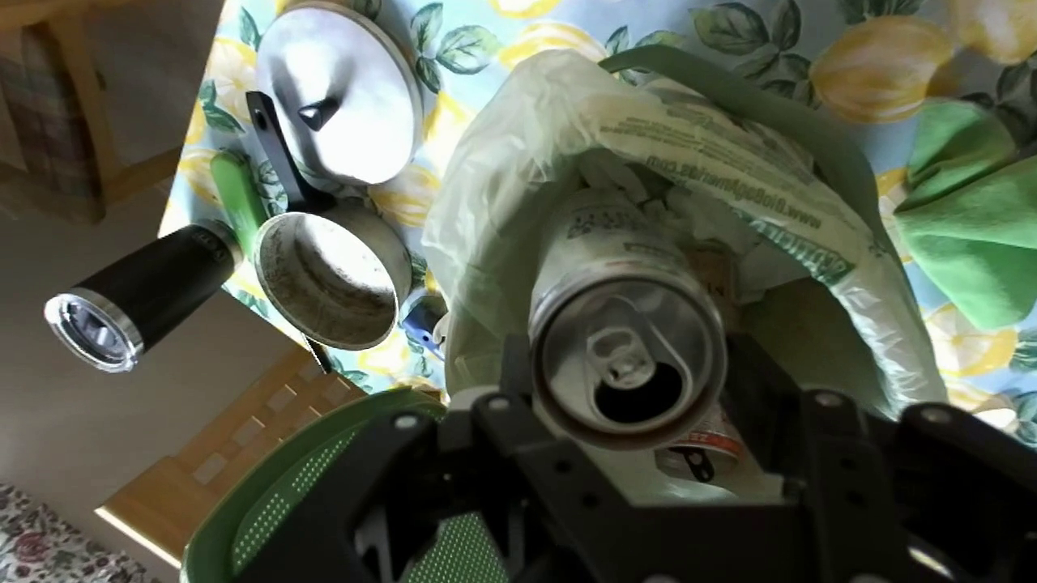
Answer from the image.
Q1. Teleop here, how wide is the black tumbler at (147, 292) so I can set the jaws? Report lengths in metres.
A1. 0.09

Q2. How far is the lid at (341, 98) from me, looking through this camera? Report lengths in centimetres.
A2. 51

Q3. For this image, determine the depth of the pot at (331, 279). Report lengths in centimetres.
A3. 68

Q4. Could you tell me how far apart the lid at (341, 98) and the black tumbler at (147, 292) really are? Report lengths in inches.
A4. 11

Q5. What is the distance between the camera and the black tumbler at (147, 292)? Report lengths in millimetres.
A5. 588

